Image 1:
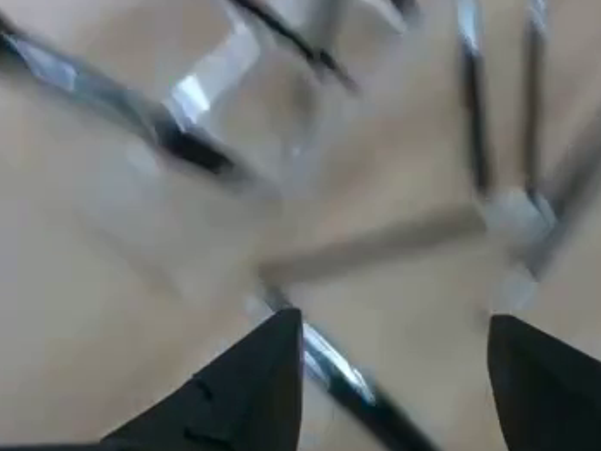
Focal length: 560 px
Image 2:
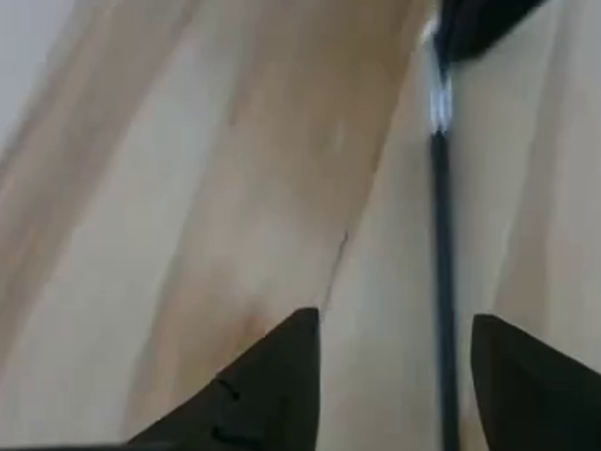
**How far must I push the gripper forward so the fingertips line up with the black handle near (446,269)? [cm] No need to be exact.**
4 cm

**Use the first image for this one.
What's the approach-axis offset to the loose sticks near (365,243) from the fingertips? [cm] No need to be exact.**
13 cm

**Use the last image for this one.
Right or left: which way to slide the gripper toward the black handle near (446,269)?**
right

